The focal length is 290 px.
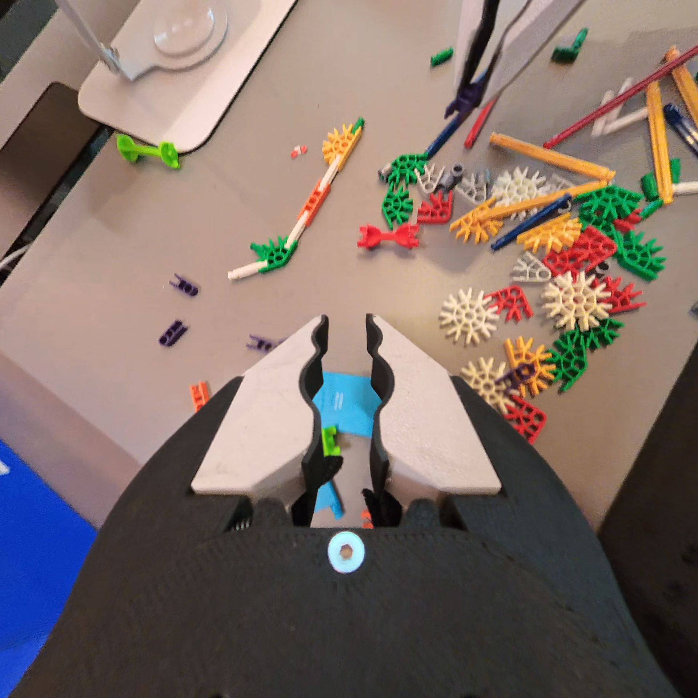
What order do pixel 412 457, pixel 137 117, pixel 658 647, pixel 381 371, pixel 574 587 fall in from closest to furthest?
pixel 574 587 → pixel 412 457 → pixel 381 371 → pixel 658 647 → pixel 137 117

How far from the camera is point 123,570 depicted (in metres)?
0.050

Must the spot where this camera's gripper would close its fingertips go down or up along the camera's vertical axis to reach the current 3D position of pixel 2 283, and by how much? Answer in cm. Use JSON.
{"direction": "up", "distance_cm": 4.8}

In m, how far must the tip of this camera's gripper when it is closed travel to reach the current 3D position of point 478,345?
0.101

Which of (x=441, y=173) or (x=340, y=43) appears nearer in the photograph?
(x=441, y=173)

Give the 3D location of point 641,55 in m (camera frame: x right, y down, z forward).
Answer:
(0.216, -0.217, 0.217)

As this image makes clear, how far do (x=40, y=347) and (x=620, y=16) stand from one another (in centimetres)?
54.1

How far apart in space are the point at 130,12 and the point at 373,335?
46.7cm

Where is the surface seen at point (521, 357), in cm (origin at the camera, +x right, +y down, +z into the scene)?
(11.1, 0.5, 19.0)

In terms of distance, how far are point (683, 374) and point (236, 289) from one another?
0.305 meters

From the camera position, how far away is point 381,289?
21.8 centimetres

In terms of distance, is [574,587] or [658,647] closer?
[574,587]

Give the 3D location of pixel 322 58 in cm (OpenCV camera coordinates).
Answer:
(-2.4, -26.1, 26.3)

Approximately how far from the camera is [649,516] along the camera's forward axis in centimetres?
15.7

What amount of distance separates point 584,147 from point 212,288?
0.983 ft

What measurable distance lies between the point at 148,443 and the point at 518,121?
0.375 m

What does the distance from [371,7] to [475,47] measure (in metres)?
0.210

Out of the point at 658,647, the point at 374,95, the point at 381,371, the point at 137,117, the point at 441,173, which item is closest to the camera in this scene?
the point at 381,371

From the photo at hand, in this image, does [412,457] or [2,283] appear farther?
[2,283]

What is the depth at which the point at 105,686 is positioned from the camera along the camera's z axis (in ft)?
0.121

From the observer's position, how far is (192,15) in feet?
0.918

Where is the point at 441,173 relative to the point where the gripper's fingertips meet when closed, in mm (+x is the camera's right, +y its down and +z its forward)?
(70, -117, 68)

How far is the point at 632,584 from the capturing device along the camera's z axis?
151 millimetres

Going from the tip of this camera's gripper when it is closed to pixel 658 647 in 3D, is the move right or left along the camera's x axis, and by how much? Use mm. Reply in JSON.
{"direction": "right", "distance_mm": 151}

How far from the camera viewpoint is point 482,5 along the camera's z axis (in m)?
0.129

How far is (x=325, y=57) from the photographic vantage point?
262 mm

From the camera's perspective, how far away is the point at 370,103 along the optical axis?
24.7 centimetres
